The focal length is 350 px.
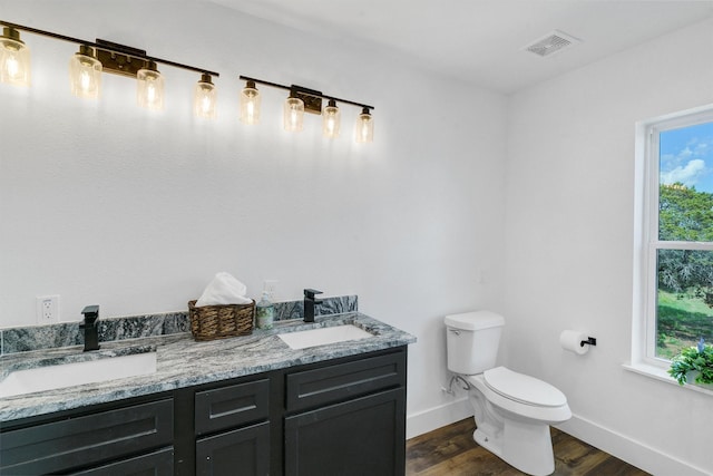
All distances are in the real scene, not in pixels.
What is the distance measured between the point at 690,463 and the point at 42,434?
3.04m

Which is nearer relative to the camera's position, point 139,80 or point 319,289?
point 139,80

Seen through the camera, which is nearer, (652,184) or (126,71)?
(126,71)

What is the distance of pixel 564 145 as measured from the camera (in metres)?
2.60

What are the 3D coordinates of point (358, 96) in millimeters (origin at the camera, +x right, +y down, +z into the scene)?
(11, -898, 2238)

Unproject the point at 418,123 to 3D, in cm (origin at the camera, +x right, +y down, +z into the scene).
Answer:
(44, -81, 250)

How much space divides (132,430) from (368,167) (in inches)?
69.7

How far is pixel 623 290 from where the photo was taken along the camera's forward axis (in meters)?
2.27

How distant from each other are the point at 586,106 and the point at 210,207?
2.56 m

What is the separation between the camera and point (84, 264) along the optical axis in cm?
157

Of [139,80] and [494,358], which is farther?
[494,358]

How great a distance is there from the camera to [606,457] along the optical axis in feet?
7.42

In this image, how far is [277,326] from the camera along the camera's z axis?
191 centimetres

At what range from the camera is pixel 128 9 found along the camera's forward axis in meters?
1.62

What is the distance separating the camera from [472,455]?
2.29 metres

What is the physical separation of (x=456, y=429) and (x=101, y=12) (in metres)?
3.21

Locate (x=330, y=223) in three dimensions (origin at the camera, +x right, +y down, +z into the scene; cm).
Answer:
(-16, -9, 216)

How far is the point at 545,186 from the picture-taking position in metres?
2.71

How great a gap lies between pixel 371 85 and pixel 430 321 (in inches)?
66.5

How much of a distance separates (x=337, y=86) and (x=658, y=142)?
207cm

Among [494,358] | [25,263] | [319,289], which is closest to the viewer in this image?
[25,263]

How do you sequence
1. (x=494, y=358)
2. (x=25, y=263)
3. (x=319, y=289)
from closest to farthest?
1. (x=25, y=263)
2. (x=319, y=289)
3. (x=494, y=358)

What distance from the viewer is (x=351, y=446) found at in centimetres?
162
